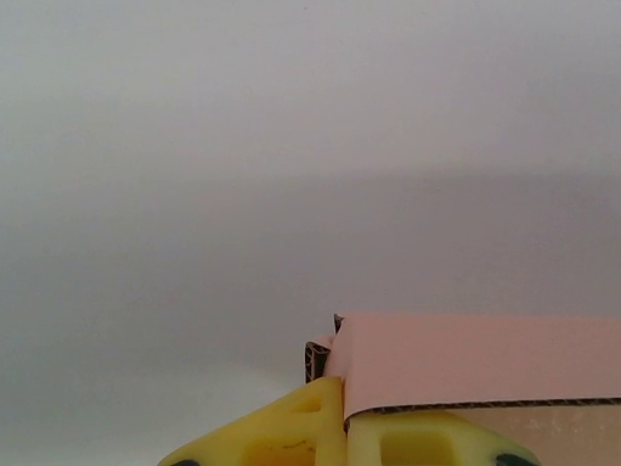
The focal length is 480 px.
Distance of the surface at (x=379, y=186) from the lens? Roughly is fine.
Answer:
22cm
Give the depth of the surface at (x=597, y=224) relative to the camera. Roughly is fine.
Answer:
21cm
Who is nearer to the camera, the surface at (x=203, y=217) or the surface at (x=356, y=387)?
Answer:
the surface at (x=356, y=387)
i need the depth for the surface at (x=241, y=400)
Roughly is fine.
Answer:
20cm
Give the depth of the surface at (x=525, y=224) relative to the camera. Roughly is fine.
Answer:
21cm
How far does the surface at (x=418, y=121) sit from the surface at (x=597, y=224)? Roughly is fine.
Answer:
10cm
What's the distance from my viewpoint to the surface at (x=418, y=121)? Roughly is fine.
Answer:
23cm
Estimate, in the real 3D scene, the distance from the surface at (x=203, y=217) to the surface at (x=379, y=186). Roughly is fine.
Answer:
8cm
